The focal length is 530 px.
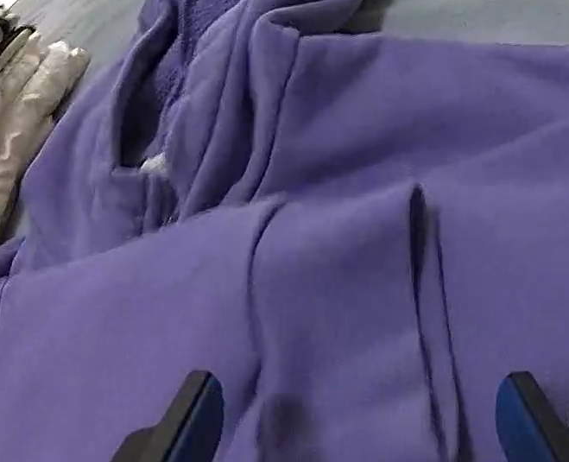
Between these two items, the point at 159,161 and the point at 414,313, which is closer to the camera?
the point at 414,313

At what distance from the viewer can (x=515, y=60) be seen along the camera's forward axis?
17.9cm

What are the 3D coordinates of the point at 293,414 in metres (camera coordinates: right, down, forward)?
(0.002, 0.054, 0.150)

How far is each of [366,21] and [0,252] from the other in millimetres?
266

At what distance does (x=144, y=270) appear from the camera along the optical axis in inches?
8.14

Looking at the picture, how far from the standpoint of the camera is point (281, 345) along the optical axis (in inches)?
6.34

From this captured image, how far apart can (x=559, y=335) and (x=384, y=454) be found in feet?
0.188

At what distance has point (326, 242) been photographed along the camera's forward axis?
167mm

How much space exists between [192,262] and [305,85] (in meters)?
0.079

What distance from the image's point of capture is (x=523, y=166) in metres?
0.155

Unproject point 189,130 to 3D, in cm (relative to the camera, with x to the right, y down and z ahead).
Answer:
(-4.2, -4.3, 22.6)

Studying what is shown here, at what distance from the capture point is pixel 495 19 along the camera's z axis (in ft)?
0.685

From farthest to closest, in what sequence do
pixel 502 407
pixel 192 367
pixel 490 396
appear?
pixel 192 367 → pixel 490 396 → pixel 502 407

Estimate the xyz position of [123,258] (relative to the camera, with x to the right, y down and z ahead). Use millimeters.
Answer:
(-69, 11, 219)

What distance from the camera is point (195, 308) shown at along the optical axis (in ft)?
0.598

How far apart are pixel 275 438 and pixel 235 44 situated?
0.155 metres

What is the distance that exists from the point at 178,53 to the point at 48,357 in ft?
0.616

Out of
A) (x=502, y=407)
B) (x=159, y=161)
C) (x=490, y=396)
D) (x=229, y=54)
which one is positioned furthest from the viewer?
(x=159, y=161)

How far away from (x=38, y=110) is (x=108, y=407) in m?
0.306

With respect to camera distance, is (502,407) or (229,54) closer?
(502,407)

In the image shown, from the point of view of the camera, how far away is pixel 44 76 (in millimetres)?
417

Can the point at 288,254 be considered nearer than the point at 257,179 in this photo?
Yes

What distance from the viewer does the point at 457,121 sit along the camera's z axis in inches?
7.07
